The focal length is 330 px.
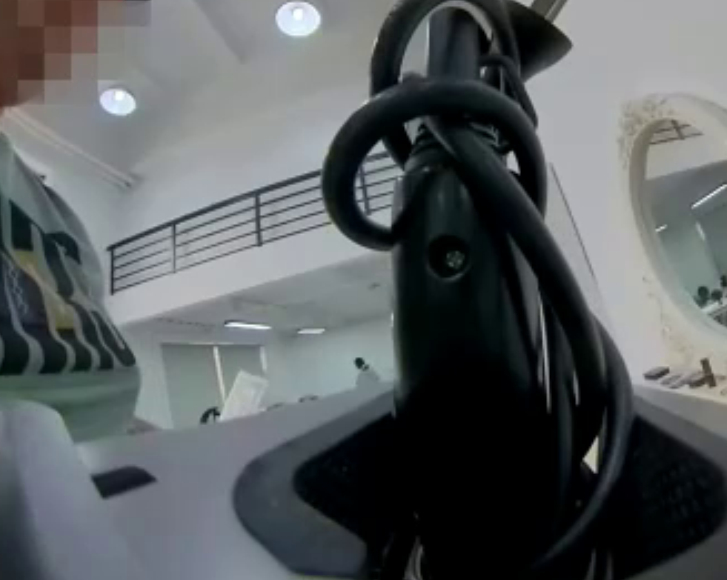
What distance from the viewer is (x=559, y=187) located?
4.686ft

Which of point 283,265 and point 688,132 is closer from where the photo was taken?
point 688,132

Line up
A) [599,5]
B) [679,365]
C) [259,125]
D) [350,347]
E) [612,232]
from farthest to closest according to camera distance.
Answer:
[350,347] → [259,125] → [612,232] → [679,365] → [599,5]

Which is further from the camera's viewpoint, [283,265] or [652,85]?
[283,265]

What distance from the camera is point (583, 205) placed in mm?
1196

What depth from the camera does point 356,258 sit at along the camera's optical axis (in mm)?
4153

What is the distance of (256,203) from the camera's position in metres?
4.729

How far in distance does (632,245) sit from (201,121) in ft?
21.022

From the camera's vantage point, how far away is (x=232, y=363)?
24.340ft

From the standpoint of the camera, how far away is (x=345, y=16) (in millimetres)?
4555

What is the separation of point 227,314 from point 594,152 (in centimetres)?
552.3

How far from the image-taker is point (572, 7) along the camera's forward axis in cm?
72.0

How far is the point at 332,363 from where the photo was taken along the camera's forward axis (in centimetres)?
679.8

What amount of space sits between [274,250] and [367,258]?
3.989 ft

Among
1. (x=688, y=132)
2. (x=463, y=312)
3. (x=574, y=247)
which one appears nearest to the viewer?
(x=463, y=312)

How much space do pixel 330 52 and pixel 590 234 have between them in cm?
515.7

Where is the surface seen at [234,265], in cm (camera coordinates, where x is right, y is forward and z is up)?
(-169.4, 468.6, 28.1)

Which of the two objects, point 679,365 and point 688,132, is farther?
point 679,365

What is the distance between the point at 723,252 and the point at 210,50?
673.1cm

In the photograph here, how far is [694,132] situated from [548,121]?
1.027 m

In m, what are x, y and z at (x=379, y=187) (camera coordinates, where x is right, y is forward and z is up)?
(0.151, 4.243, 1.278)

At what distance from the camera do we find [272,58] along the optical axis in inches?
200.96

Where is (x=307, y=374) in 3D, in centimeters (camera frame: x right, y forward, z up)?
(-109.5, 693.8, -161.2)
